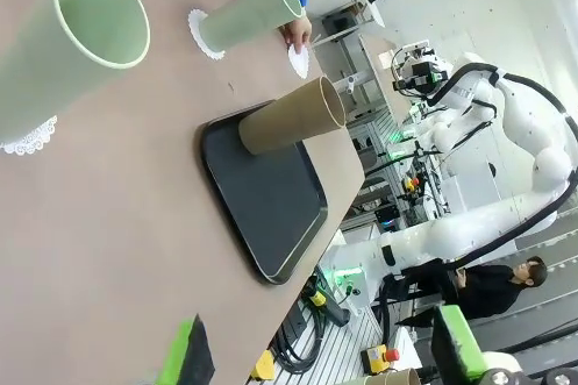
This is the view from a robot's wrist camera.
The real-world distance between the brown-tan cup @ <311, 112> and the black tray @ <272, 195> is approximately 16.8 centimeters.
Edge to edge, the brown-tan cup @ <311, 112> spans 7.0 centimeters.
